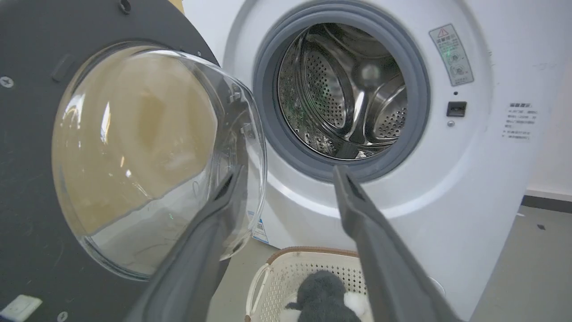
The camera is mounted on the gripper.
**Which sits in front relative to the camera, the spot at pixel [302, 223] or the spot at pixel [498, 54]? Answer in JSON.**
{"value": "spot at pixel [498, 54]"}

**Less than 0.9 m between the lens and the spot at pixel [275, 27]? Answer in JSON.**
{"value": true}

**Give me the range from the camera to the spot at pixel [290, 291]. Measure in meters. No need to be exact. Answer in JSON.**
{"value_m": 0.56}

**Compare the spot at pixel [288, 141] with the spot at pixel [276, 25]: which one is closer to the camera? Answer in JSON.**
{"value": "spot at pixel [276, 25]"}

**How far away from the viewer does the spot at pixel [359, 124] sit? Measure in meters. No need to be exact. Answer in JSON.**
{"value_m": 0.78}

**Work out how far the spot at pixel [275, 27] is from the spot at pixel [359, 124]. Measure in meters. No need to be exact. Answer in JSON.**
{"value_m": 0.49}

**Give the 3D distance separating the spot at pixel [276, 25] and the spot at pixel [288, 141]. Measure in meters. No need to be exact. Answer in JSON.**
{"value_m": 0.25}

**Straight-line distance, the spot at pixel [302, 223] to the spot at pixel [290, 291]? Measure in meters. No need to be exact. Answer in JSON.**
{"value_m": 0.18}

